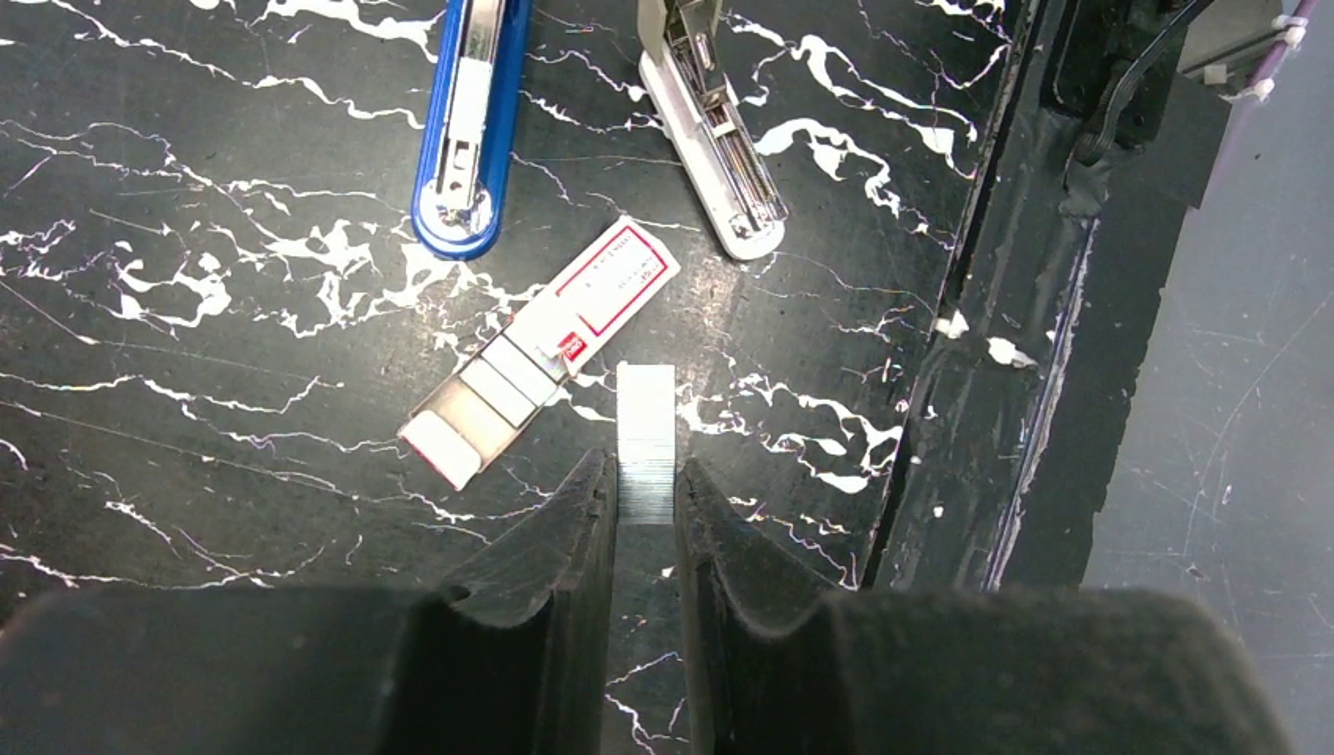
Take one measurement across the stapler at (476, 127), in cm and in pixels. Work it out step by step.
Real size ≈ 3.6 cm
Edges: (427, 120), (514, 133)
Size in pixels = sqrt((514 - 427)^2 + (133 - 120)^2) = 88 px
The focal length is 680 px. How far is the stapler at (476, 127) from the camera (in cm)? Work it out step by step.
Distance from the camera = focal length * real size / size in pixels = 680 * 3.6 / 88 = 27.8 cm
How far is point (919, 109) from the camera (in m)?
0.34
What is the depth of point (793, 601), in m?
0.07
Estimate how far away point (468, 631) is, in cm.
4.1
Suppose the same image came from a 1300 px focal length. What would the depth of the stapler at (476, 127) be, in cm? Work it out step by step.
Distance from the camera = focal length * real size / size in pixels = 1300 * 3.6 / 88 = 53.2 cm
